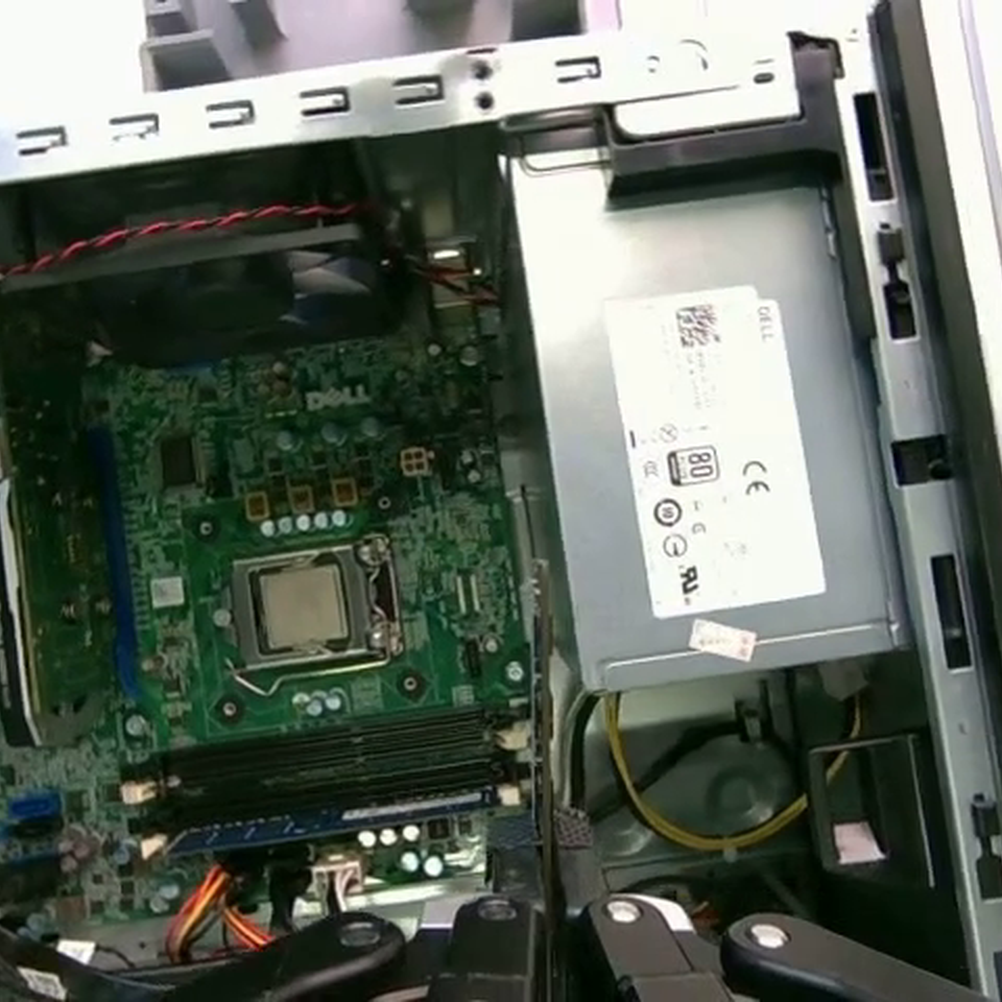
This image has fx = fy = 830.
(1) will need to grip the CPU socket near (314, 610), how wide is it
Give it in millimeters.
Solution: Something like 67 millimeters.
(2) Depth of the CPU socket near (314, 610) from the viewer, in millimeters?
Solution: 335 millimeters or so.
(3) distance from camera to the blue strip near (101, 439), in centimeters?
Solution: It's about 33.5 centimeters away.
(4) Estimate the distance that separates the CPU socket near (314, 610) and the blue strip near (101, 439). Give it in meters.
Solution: They're about 0.111 meters apart.
